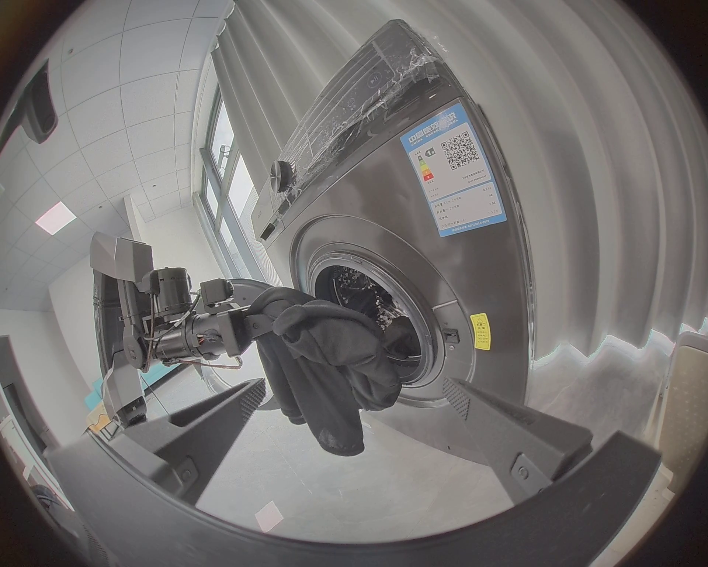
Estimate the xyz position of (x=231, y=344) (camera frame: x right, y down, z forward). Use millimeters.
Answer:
(-135, 67, 183)

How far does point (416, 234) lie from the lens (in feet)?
0.660

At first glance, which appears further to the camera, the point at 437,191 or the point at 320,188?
the point at 320,188

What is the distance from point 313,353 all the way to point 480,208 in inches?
8.55

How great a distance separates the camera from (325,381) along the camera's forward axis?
8.94 inches

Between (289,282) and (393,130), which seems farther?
(289,282)

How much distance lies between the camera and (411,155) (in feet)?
0.524

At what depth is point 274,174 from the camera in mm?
304

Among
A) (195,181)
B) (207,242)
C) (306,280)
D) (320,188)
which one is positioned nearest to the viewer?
(320,188)

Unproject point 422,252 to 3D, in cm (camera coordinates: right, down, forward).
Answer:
(7.6, -3.4, 20.6)

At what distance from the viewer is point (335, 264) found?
1.098 feet

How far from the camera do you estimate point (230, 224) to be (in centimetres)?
232.9

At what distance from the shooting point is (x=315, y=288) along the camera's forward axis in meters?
0.442

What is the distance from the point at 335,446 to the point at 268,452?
2.322 feet

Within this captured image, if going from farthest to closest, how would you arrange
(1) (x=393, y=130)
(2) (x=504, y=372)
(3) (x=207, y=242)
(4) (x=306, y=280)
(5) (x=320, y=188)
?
(3) (x=207, y=242) > (4) (x=306, y=280) > (5) (x=320, y=188) > (2) (x=504, y=372) > (1) (x=393, y=130)

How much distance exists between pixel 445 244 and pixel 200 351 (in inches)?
13.18

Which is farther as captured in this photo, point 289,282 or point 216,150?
point 216,150

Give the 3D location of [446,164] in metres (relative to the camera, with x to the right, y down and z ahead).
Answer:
(0.082, -0.106, 0.144)

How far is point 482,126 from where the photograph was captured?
112 mm

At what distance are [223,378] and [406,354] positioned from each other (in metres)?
0.575

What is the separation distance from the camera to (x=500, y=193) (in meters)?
0.128

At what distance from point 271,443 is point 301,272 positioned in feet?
2.661

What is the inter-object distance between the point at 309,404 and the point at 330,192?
0.952 feet
